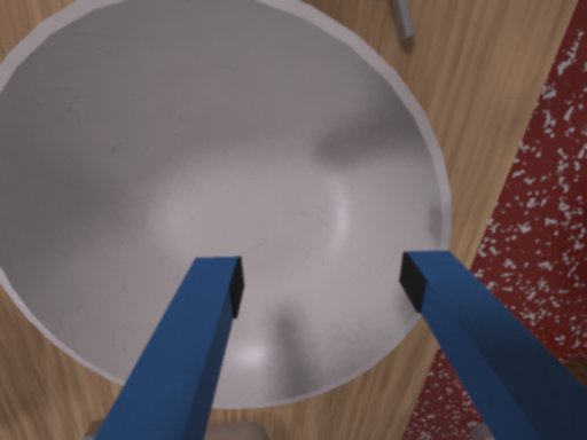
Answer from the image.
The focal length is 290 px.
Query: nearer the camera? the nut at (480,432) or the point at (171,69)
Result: point at (171,69)
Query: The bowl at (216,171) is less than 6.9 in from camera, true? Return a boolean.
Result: true
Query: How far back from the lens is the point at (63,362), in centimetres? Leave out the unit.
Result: 17.5
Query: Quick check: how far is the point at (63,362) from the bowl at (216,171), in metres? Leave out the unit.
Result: 0.157
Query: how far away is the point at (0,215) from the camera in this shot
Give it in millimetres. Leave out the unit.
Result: 97
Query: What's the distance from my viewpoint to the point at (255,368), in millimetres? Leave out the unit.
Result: 141
